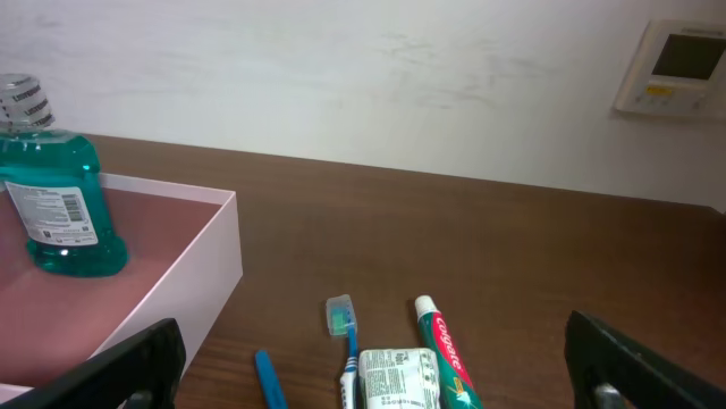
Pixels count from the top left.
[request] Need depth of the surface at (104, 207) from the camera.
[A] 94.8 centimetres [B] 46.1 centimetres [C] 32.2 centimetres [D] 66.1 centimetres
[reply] C
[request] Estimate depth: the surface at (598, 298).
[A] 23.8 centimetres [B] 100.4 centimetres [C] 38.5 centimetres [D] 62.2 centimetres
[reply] C
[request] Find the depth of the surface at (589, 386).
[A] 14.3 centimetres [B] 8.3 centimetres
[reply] B
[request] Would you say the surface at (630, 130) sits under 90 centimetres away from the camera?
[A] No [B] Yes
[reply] B
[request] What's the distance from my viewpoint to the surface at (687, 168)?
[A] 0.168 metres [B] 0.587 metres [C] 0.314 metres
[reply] B
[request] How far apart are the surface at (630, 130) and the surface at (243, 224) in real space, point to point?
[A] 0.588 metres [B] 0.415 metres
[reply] A
